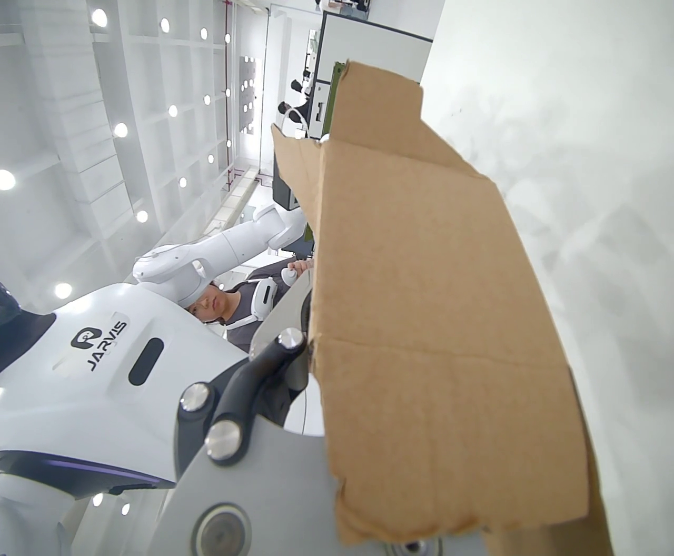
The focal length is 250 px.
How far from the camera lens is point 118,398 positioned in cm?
29.1

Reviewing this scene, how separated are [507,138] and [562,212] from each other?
0.12 meters

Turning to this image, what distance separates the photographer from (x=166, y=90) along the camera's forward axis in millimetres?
4639

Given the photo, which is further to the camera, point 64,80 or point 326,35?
point 64,80

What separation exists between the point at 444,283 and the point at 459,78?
0.44 metres

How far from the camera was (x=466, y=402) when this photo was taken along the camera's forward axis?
0.06 metres

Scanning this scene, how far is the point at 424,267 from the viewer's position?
0.08 meters

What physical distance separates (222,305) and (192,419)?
91.2cm

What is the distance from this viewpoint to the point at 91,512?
3.02m

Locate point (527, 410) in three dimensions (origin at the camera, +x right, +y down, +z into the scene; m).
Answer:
(0.053, 0.039, 0.061)

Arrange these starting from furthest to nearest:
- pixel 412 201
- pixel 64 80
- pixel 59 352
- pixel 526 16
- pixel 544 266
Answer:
pixel 64 80 > pixel 59 352 > pixel 526 16 > pixel 544 266 > pixel 412 201

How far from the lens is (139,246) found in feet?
15.76

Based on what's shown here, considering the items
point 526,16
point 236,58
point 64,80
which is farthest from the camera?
point 236,58

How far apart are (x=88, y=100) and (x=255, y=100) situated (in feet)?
12.45

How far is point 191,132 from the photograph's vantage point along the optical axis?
5.58m

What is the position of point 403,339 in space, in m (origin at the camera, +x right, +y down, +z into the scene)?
(0.020, 0.020, 0.066)

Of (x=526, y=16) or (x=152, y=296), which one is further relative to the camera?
(x=152, y=296)

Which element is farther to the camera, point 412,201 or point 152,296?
point 152,296

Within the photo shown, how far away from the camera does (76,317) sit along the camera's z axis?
334 millimetres

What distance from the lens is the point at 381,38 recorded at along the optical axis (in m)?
1.28

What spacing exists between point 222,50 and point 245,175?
3.02 m

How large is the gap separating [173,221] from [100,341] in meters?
6.20

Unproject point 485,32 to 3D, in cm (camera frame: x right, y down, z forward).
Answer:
(21.2, -31.1, 30.2)
